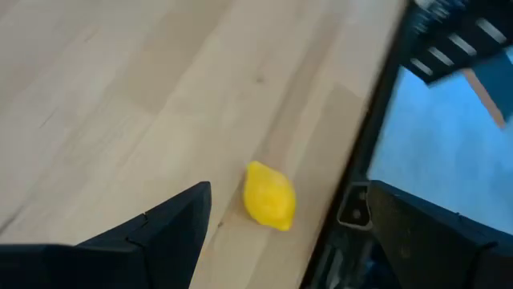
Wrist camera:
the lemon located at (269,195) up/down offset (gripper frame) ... Down: 5.5 cm
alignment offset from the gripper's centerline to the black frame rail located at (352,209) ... Right: 7.9 cm / down: 8.5 cm
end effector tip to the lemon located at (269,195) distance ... 10.6 cm
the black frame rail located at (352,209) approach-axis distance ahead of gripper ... 11.6 cm
